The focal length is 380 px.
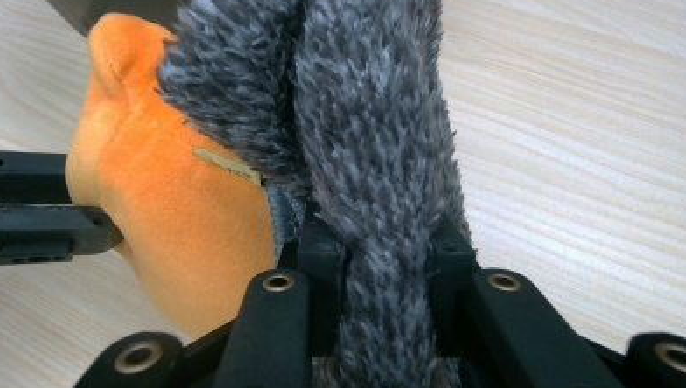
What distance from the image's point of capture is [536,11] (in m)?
0.284

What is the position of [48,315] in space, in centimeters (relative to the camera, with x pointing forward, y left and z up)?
(19.2, 15.3, -6.3)

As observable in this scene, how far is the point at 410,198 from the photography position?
7.5cm

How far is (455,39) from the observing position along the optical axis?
0.897 feet

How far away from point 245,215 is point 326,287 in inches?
2.02

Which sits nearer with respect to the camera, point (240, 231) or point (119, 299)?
point (240, 231)

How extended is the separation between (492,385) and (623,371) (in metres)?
0.020

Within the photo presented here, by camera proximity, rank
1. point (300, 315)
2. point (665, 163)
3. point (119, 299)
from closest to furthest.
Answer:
point (300, 315) < point (119, 299) < point (665, 163)

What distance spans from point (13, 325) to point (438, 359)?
22.3cm

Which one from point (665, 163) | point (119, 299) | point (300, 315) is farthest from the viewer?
point (665, 163)

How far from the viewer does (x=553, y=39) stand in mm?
273

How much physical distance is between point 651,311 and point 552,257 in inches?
2.05

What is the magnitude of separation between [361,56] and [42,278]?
22.2cm

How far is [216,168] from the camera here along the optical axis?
11.6 centimetres

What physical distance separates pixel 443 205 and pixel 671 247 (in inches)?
7.85

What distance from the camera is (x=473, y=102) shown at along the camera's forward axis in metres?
0.250

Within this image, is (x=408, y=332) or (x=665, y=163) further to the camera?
(x=665, y=163)

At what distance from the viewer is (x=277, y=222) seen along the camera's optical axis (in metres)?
0.100

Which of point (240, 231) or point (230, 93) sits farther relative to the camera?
point (240, 231)

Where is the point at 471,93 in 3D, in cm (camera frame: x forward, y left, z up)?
(25.3, -8.5, 6.6)

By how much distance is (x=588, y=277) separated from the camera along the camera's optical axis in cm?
20.0

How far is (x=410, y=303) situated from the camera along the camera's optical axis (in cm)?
7.4

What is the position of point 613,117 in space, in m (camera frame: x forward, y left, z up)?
(0.244, -0.172, 0.049)
